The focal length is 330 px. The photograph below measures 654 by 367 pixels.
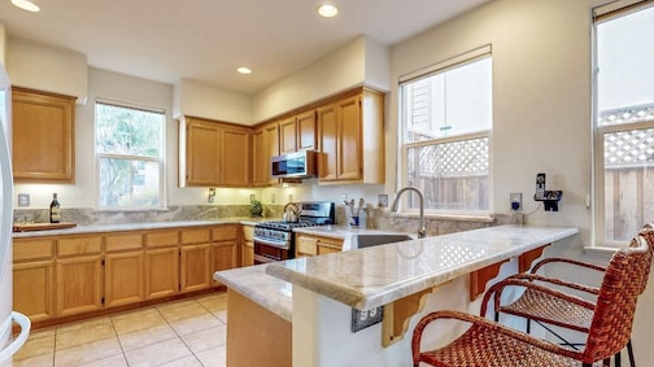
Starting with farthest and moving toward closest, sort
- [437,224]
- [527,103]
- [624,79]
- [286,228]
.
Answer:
[286,228], [437,224], [527,103], [624,79]

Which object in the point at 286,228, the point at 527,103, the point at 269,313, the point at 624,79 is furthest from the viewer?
the point at 286,228

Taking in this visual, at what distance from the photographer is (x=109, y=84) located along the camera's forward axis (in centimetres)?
411

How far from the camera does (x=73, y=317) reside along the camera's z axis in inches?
130

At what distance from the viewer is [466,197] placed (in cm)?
271

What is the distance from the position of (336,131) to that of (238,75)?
1621 mm

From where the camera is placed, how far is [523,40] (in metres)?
2.30

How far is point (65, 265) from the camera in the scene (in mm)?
3268

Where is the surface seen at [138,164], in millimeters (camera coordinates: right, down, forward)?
(-2401, -243, 4331)

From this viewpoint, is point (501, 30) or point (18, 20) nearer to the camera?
point (501, 30)

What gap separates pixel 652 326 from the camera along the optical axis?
67.3 inches

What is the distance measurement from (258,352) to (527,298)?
123 centimetres

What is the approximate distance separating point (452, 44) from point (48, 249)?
13.5 ft

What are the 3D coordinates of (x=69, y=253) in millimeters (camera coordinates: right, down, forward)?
(-2481, 685, 3289)

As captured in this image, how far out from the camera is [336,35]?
3.12m

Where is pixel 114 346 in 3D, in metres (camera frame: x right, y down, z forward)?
(-1.74, 1.36, 2.76)

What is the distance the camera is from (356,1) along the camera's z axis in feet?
8.44

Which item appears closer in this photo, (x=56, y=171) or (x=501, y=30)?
(x=501, y=30)

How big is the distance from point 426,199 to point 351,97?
126 cm

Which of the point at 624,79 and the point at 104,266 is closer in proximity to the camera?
the point at 624,79

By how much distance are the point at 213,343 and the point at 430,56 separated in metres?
3.15

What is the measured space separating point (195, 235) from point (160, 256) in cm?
43

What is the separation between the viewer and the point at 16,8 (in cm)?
280
